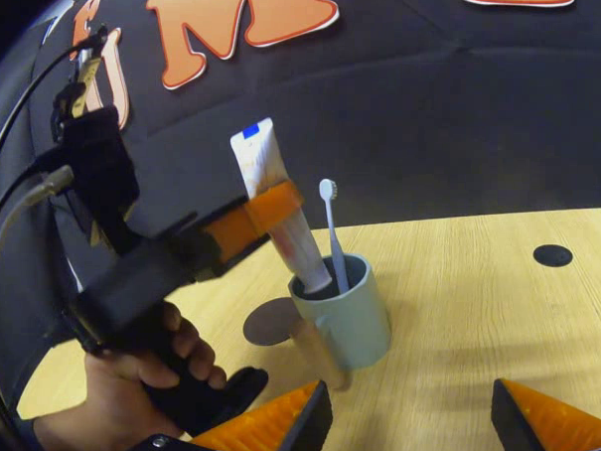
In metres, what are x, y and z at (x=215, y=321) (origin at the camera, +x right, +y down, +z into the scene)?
(-0.137, 0.156, 0.455)

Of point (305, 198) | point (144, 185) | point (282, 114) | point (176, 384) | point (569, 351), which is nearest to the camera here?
point (176, 384)

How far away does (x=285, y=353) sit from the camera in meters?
0.340

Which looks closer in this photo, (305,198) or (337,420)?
(337,420)

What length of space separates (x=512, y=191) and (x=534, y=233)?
0.288 feet

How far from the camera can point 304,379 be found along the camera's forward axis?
0.292 m

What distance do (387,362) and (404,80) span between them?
395 mm

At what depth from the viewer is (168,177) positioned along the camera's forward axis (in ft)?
2.285

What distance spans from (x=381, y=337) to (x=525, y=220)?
32.0cm

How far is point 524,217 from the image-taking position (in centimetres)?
40.8

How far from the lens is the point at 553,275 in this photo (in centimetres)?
27.8

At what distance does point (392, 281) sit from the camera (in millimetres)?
389

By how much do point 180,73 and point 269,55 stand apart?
19.8 cm

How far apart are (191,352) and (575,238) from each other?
46.7 cm

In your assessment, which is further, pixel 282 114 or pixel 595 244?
pixel 282 114

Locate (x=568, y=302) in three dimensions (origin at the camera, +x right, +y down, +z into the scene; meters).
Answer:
(0.271, 0.089, 0.234)

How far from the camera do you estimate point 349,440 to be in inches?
8.16

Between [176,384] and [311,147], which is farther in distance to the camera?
[311,147]

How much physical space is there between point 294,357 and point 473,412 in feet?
0.661

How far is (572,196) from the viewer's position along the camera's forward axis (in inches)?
14.15

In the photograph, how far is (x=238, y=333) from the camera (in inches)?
16.01

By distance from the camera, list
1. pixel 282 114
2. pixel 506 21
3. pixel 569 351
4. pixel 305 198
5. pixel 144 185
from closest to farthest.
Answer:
pixel 569 351 < pixel 506 21 < pixel 282 114 < pixel 305 198 < pixel 144 185

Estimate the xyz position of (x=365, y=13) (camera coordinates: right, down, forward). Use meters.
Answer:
(0.054, -0.331, 0.342)
